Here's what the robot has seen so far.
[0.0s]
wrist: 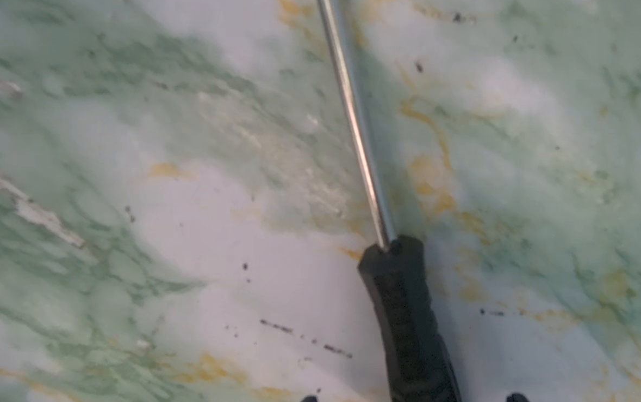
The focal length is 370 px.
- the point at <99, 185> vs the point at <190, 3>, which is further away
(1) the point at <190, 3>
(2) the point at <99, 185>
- (2) the point at <99, 185>
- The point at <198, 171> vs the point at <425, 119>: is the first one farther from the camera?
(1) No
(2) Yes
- (2) Yes
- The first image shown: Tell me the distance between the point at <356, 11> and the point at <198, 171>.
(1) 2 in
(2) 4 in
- (1) 2 in
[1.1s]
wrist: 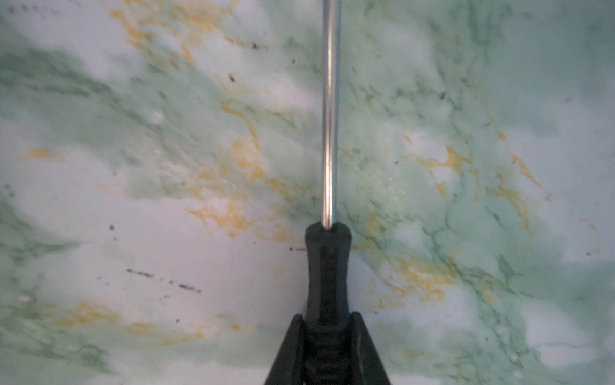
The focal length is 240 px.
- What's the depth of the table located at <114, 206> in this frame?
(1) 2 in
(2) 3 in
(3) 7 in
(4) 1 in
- (2) 3 in
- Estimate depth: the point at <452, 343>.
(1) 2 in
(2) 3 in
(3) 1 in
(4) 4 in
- (4) 4 in
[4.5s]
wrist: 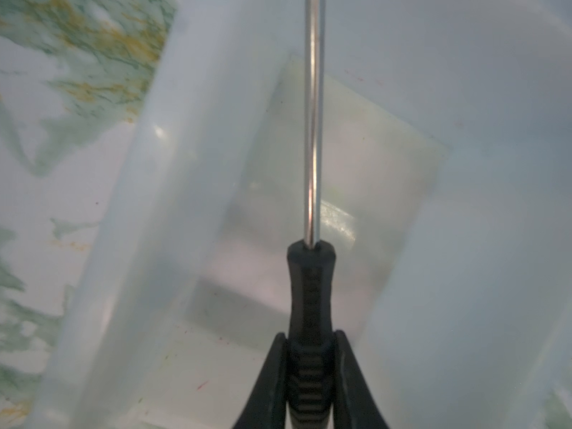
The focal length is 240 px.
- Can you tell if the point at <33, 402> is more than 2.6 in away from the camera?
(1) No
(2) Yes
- (2) Yes
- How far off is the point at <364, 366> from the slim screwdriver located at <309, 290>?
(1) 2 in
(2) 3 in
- (2) 3 in
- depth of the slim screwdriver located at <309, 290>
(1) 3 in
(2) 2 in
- (1) 3 in
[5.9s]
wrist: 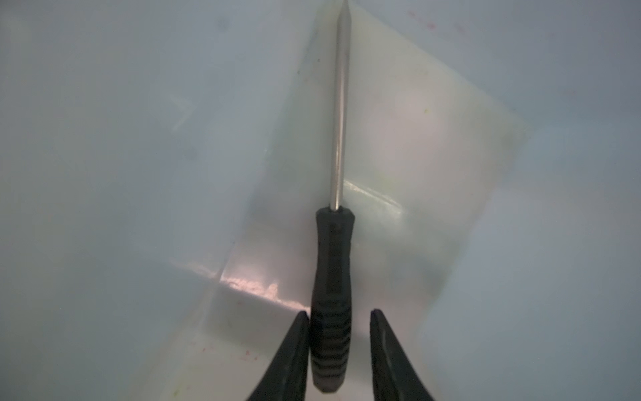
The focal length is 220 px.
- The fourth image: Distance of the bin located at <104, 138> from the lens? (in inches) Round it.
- 3 in
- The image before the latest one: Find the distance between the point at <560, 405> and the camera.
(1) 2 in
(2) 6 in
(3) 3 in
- (2) 6 in
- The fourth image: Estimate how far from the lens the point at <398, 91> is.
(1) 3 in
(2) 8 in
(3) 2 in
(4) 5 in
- (1) 3 in
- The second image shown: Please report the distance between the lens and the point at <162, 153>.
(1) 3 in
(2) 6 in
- (1) 3 in
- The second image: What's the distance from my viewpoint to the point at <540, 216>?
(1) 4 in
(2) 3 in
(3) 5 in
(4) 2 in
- (1) 4 in
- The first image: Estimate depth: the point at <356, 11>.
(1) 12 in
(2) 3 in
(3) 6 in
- (2) 3 in
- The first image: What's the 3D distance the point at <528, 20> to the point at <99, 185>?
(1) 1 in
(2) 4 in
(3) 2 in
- (2) 4 in
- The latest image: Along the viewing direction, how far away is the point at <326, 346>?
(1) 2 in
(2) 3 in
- (2) 3 in
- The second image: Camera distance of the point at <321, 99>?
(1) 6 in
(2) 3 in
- (2) 3 in
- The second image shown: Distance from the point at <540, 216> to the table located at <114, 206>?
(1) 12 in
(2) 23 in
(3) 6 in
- (3) 6 in
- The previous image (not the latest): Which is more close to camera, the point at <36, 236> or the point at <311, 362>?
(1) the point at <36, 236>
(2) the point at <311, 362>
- (2) the point at <311, 362>
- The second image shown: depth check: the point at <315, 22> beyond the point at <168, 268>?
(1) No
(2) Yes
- (1) No
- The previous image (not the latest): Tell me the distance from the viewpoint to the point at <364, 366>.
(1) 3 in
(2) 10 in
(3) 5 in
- (3) 5 in
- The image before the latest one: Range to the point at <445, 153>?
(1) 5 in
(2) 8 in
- (1) 5 in
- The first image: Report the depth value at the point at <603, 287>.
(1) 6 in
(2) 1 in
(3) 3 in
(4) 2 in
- (3) 3 in
